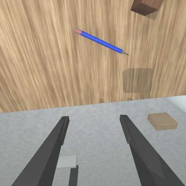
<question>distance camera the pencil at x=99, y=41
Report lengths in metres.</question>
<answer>0.239</answer>
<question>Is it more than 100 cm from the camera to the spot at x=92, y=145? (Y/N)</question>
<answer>Y</answer>
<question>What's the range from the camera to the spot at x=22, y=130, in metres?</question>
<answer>1.638</answer>
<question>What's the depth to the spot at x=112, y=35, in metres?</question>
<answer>0.241</answer>
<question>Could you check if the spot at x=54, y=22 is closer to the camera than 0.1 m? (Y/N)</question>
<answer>N</answer>
